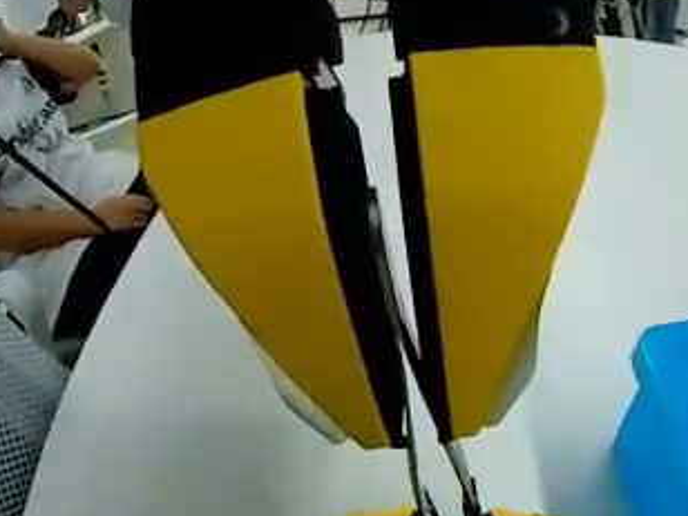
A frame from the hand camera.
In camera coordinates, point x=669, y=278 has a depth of 191 mm.
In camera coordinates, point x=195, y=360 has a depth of 202 mm.
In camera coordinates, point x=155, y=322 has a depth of 226 mm.
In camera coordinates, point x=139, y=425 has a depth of 178 mm.
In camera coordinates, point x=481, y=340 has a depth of 53 mm.
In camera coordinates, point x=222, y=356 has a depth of 201 mm.
